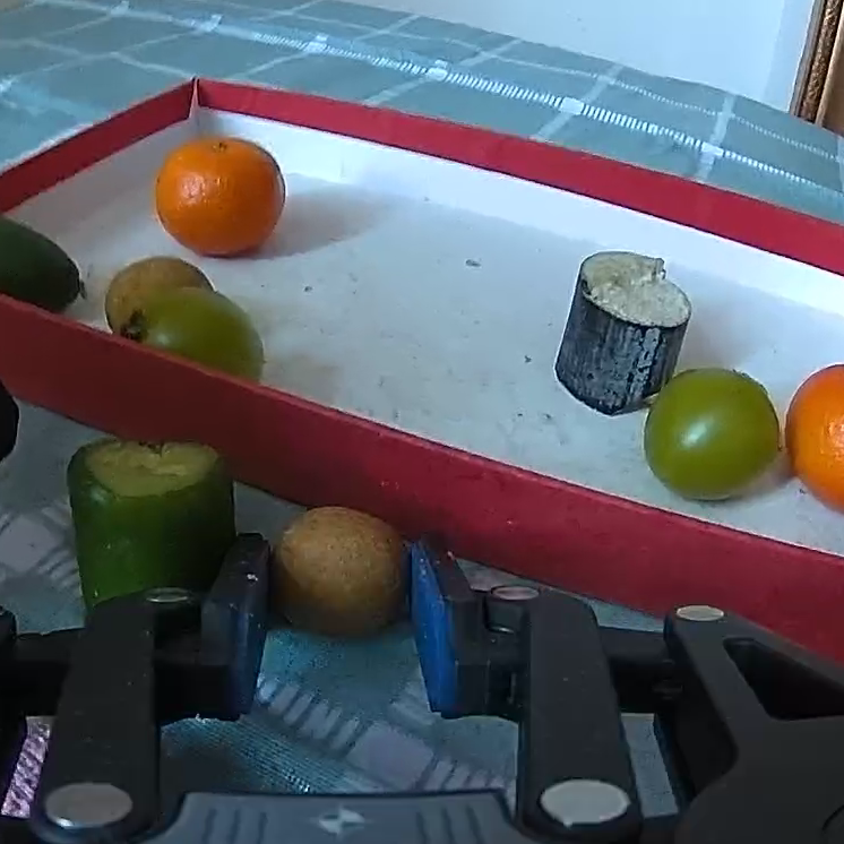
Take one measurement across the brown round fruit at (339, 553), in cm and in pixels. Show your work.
True span ≈ 2.4 cm
Opposite edges: (335, 636), (342, 508)
Span in the image = √((342 − 335)² + (636 − 508)²) = 128 px
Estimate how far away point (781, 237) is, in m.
0.294
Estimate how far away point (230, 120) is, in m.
0.355
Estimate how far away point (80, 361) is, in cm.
19.3
